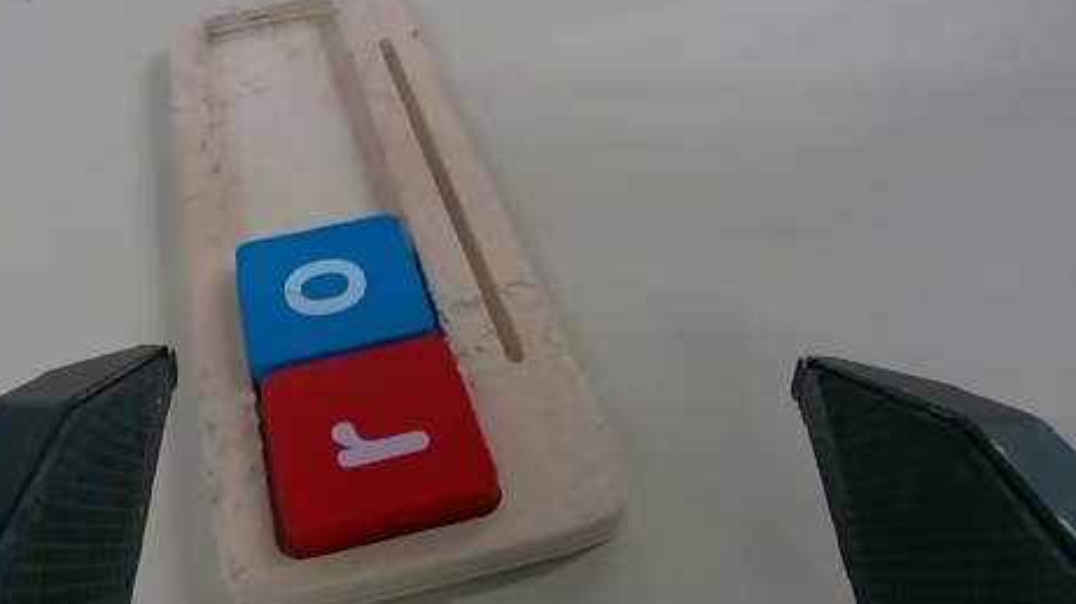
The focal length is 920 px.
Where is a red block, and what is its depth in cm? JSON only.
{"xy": [379, 455], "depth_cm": 13.6}
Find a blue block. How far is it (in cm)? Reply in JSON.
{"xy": [337, 288], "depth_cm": 16.1}
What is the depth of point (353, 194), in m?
0.200
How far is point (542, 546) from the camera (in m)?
0.135
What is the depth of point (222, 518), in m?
0.140
